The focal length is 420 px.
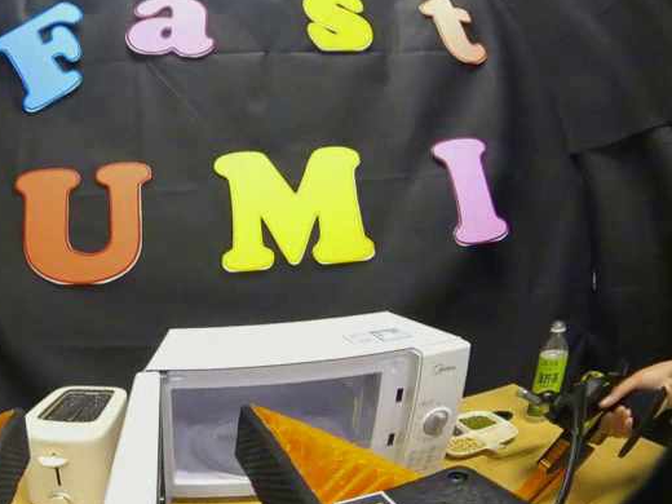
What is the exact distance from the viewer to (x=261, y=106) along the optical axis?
0.907 m

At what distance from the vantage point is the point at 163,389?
0.398m

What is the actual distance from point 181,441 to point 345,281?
21.50 inches

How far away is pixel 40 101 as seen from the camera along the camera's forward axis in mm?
723

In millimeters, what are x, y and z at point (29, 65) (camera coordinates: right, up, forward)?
(-699, 547, 711)

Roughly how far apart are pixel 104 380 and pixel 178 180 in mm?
519

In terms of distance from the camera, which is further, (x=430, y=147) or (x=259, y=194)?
(x=430, y=147)

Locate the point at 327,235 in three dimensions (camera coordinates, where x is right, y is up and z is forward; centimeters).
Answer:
(-1.8, 3.9, 90.1)

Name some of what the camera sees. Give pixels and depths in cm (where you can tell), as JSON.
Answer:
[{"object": "microwave", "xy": [341, 388], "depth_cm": 56.2}, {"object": "green bottle", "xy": [552, 363]}]

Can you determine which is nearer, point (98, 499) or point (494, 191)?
point (98, 499)

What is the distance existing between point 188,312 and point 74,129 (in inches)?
21.20

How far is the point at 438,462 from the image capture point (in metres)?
0.509

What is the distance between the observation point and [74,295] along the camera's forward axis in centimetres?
71.5

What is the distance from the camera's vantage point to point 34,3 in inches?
28.23

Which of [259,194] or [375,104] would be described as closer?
[259,194]

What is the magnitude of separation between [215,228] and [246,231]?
0.067 meters

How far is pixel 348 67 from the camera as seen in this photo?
97.1 cm

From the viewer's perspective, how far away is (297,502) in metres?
0.090
